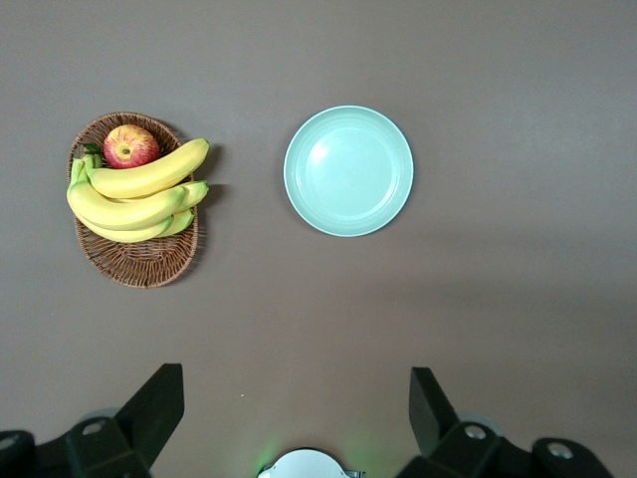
From where this photo was taken, how far away is the mint-green plate at pixel [348, 170]? Report lengths in centimetres. A rough figure will do.
About 61 cm
Depth of the wicker basket at pixel [139, 261] from the viewer? Report lengths in centimetres. A rough figure will do.
About 65 cm
The spot at pixel [60, 328] — depth? Report lengths in centimetres. A rough figure will do.
About 69 cm
Is it the spot at pixel [211, 449] or the spot at pixel [428, 181] that's farther from the camera?
The spot at pixel [211, 449]
Report the depth value at the spot at pixel [335, 255]. Report lengths in centimetres. A rough figure will do.
About 64 cm
